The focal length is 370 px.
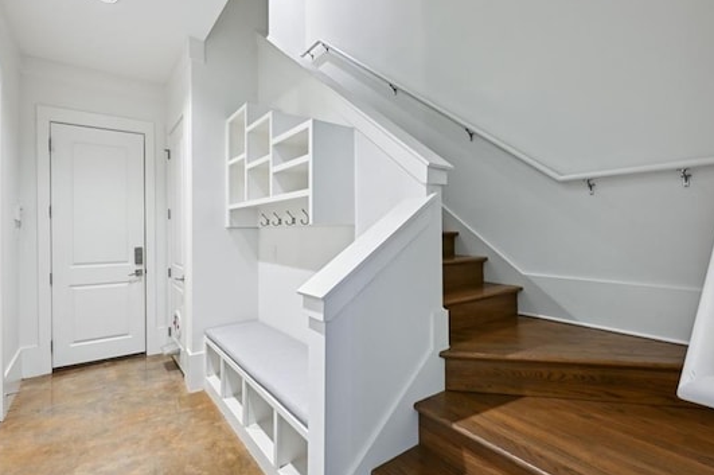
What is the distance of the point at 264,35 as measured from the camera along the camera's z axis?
10.4 ft

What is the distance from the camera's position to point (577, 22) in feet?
6.80

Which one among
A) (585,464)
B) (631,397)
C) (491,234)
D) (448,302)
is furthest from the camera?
(491,234)

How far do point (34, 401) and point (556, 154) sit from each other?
3837 mm

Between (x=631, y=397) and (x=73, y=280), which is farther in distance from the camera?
(x=73, y=280)

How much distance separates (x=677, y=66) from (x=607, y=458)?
1724 mm

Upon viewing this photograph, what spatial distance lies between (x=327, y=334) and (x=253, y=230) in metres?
1.99

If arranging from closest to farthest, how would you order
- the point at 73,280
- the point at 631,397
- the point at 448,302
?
the point at 631,397 < the point at 448,302 < the point at 73,280

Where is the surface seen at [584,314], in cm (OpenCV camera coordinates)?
(124, 42, 216)

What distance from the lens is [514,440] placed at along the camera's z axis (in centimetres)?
133

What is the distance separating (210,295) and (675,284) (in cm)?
283

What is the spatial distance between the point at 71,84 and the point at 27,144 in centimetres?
64

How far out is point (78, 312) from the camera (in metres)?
3.14

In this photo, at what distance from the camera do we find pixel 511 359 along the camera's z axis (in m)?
1.64

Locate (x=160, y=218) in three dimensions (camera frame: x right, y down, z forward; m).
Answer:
(-1.93, -0.19, 3.52)

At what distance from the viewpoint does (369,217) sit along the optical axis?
194 cm

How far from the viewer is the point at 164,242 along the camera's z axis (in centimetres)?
353

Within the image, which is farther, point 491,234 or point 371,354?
point 491,234

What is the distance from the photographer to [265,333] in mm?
2715

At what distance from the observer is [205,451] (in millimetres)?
2053

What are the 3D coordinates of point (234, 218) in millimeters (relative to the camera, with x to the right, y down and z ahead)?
(-983, -153, 2900)

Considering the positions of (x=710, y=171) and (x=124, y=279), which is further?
(x=124, y=279)

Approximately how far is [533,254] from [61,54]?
3885 millimetres
